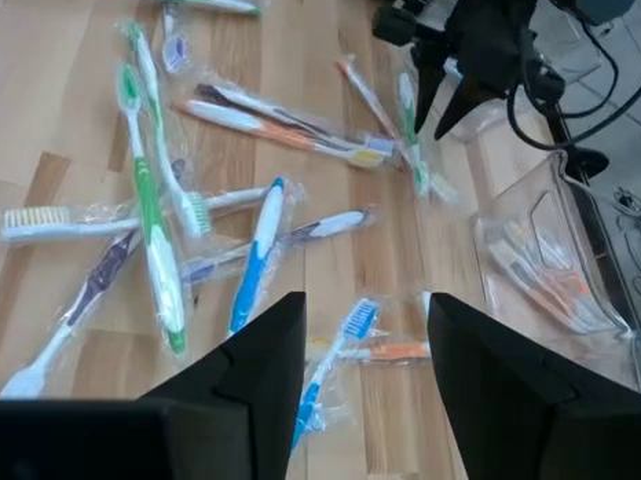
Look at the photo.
Input: Should the camera pan left to bring the green toothbrush at (158, 248) to the centre of the shot?
a: yes b: no
Output: a
Input: One statement says the green toothbrush at (158, 248) is right of the image centre; another says it is left. Which should be accepted, the second or the first?
a: the second b: the first
Output: a
